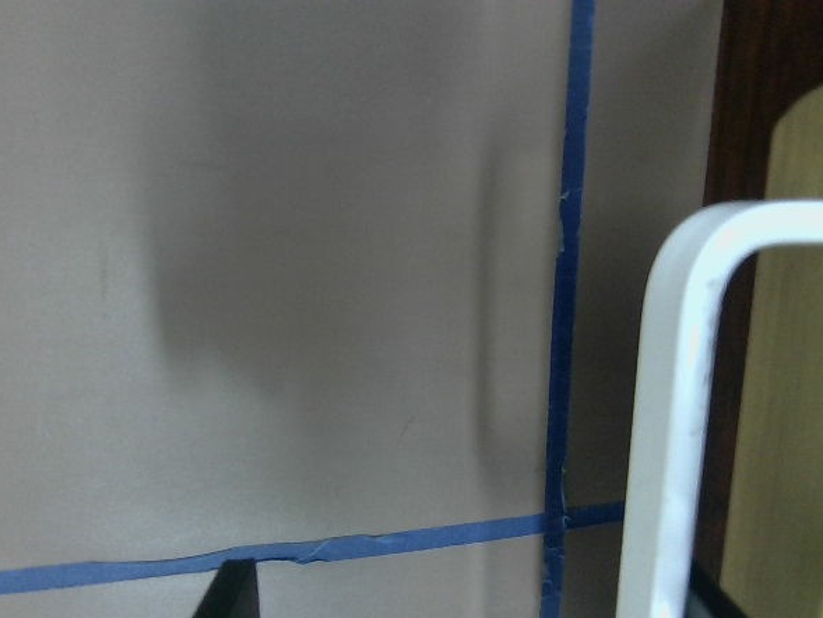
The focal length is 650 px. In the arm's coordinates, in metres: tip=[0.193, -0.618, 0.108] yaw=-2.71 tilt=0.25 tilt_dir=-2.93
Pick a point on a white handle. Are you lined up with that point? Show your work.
White handle: at (668, 462)
Spot straight below the gripper: (367, 434)
Gap right in the picture ≈ 0.053 m
Gap up in the picture ≈ 0.026 m (measured in the arm's xy plane; from this camera angle, the point appears below the landing spot)
Picture right, in the arm's axes = (cos(yaw), sin(yaw)) = (cos(-2.71), sin(-2.71)) = (-0.908, -0.418)
Picture up, in the arm's axes = (-sin(yaw), cos(yaw)) = (0.418, -0.908)
Move = gap right × picture right + gap up × picture up = 0.053 × (-0.908, -0.418) + 0.026 × (0.418, -0.908) = (-0.037, -0.046) m
Target = tip + move = (0.193, -0.618) + (-0.037, -0.046) = (0.156, -0.664) m
Distance to move = √((-0.037)² + (-0.046)²) = 0.059 m
Lined up (within 0.02 m)? 0.059 ≥ 0.02, so no
